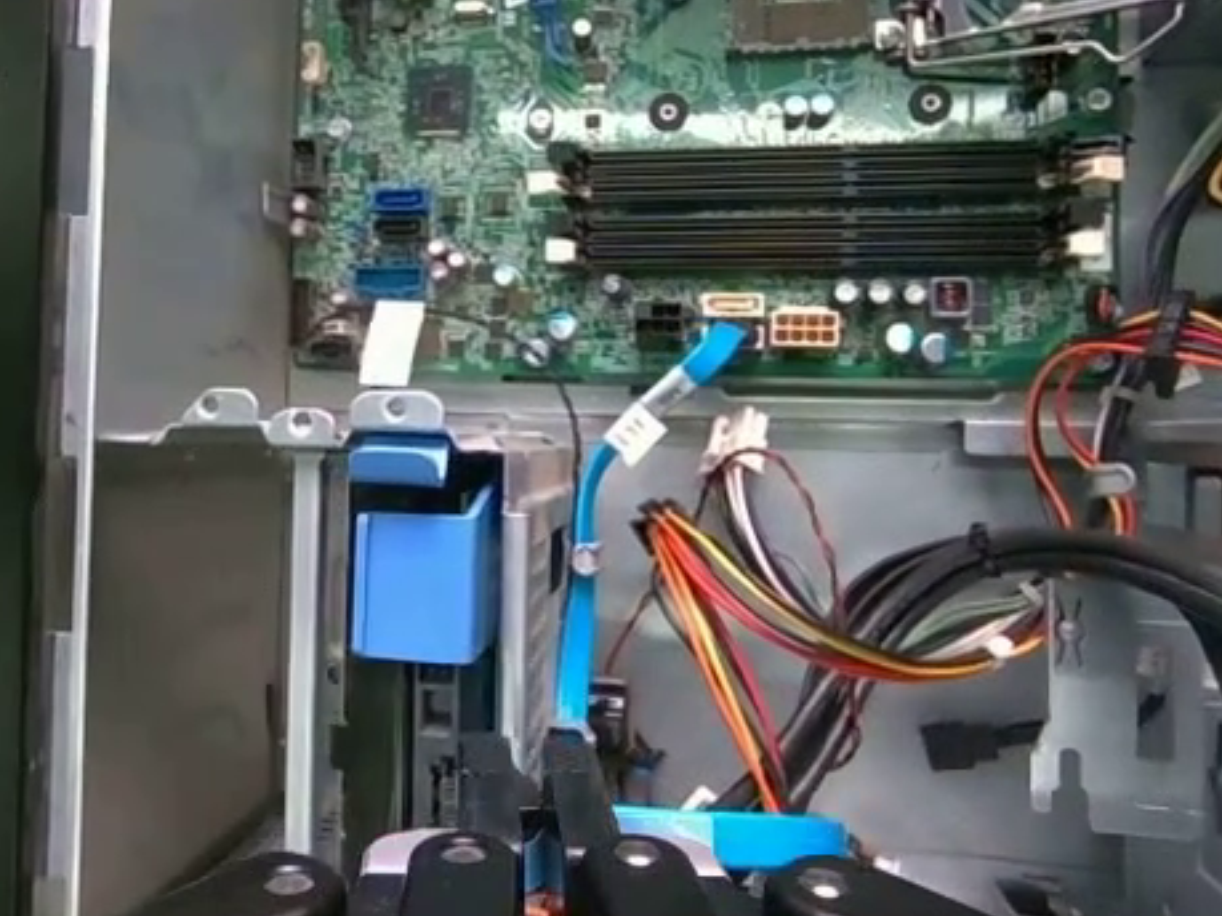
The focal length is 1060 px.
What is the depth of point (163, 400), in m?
0.27
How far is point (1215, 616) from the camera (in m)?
0.21
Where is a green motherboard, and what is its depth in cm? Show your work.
Pixel: (618, 105)
Edge pixels: (302, 55), (1106, 55)
Apparent size = 1106 - 302 = 804 px
True size ≈ 23.7 cm
Distance = focal length * true size / apparent size = 1060 * 23.7 / 804 = 31.2 cm
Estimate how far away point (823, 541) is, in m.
0.31
